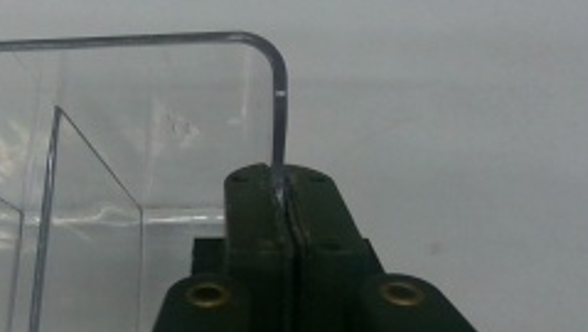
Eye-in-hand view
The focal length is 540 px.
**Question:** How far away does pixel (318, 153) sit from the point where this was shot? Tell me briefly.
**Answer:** Along the camera's viewing axis, pixel (318, 153) is 20 cm out.

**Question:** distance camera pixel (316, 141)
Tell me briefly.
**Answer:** The estimated depth of pixel (316, 141) from the camera is 20 cm.

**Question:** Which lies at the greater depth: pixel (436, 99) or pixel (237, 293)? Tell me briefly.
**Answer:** Of pixel (436, 99) and pixel (237, 293), the camera is farther from pixel (436, 99).

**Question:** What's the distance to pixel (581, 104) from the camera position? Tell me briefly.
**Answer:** Measured from the camera, pixel (581, 104) is 21 cm away.

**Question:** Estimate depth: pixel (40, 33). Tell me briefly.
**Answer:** The distance from the camera to pixel (40, 33) is 21 cm.

